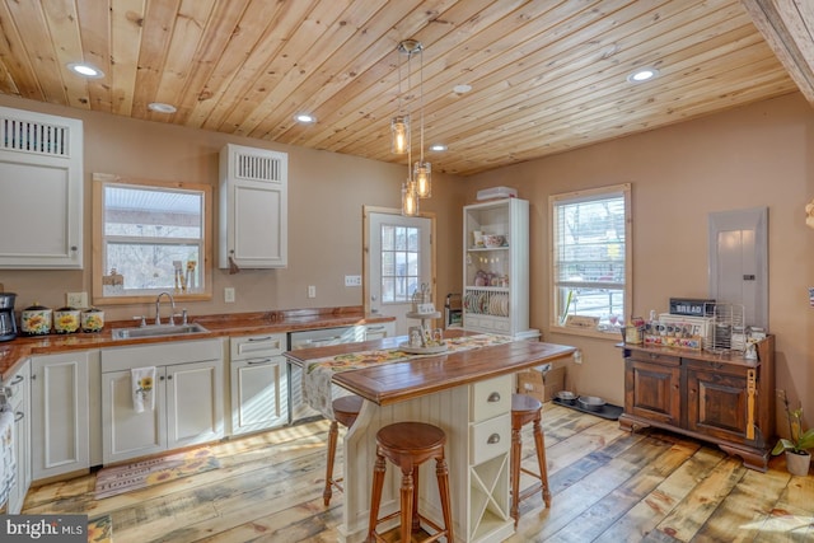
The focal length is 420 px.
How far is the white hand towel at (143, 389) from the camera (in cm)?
281.1
